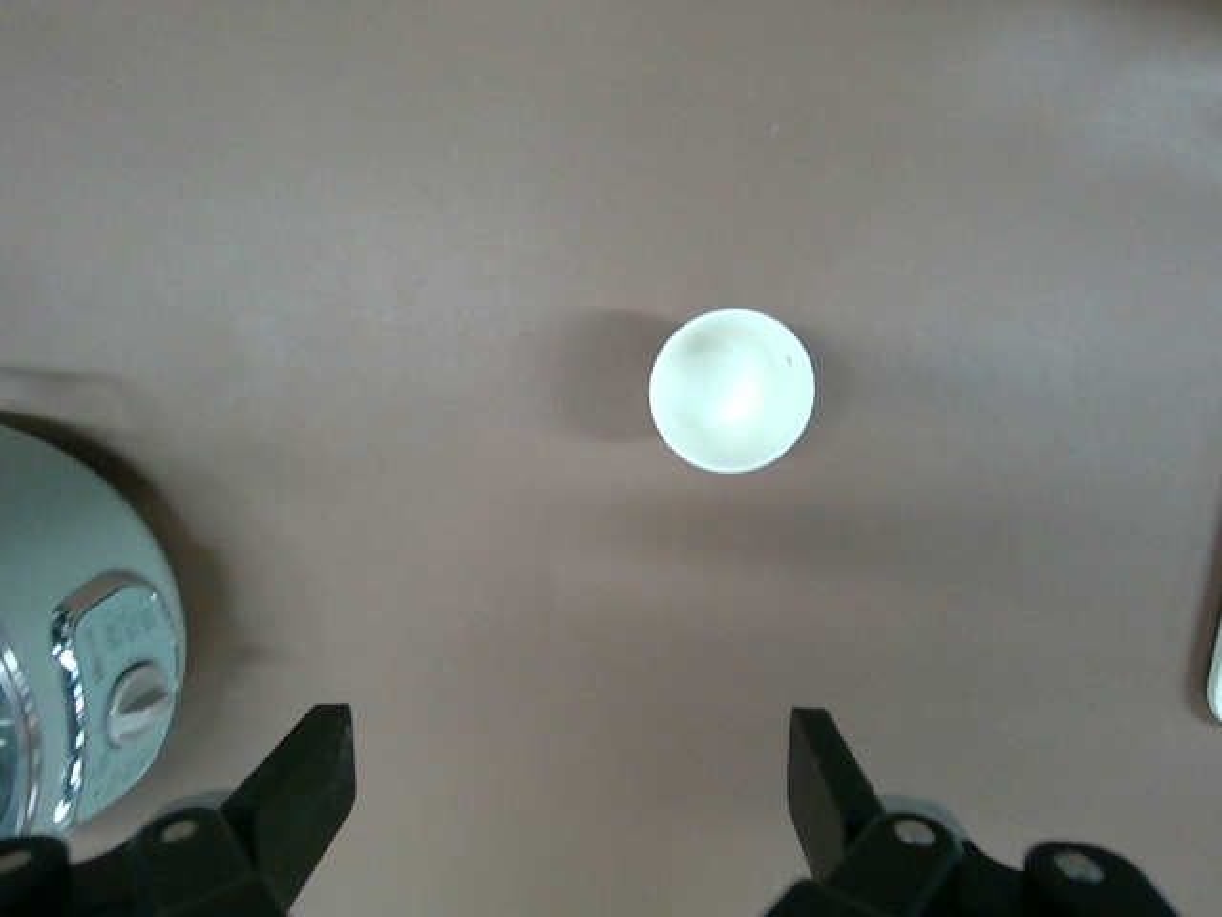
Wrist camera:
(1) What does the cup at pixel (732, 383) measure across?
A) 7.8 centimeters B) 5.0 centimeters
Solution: A
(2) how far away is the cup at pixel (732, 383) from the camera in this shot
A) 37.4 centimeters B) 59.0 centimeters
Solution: A
